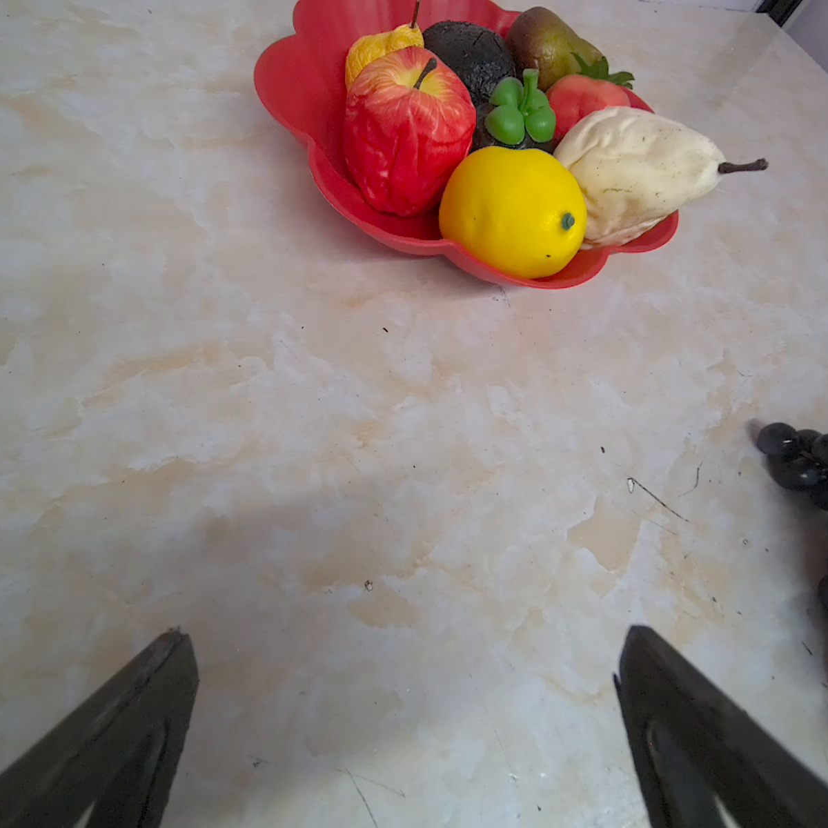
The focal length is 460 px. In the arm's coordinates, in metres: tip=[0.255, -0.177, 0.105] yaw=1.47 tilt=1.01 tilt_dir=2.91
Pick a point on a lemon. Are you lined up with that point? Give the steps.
Lemon: at (514, 211)
Where the gripper would land, going straight down: (350, 671)
Gap right in the picture ≈ 0.058 m
Gap up in the picture ≈ 0.172 m
Picture right, in the arm's axes = (cos(yaw), sin(yaw)) = (cos(1.47), sin(1.47)) = (0.101, 0.995)
Picture up, in the arm's axes = (-sin(yaw), cos(yaw)) = (-0.995, 0.101)
Move = gap right * picture right + gap up * picture up = 0.058 * (0.101, 0.995) + 0.172 * (-0.995, 0.101) = (-0.165, 0.075) m
New position = tip + move = (0.255, -0.177) + (-0.165, 0.075) = (0.090, -0.102) m
Length of the move = sqrt((-0.165)^2 + 0.075^2) = 0.181 m
Lined up (within 0.02 m)? 0.181 >= 0.02, so no
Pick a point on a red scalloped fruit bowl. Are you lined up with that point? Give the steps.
Red scalloped fruit bowl: at (299, 71)
Where the gripper would land, going straight down: (350, 671)
Gap right in the picture ≈ -0.050 m
Gap up in the picture ≈ 0.276 m
Picture right, in the arm's axes = (cos(yaw), sin(yaw)) = (cos(1.47), sin(1.47)) = (0.101, 0.995)
Picture up, in the arm's axes = (-sin(yaw), cos(yaw)) = (-0.995, 0.101)
Move = gap right * picture right + gap up * picture up = -0.050 * (0.101, 0.995) + 0.276 * (-0.995, 0.101) = (-0.280, -0.022) m
New position = tip + move = (0.255, -0.177) + (-0.280, -0.022) = (-0.025, -0.199) m
Length of the move = sqrt((-0.280)^2 + (-0.022)^2) = 0.281 m
Lined up (within 0.02 m)? 0.281 >= 0.02, so no
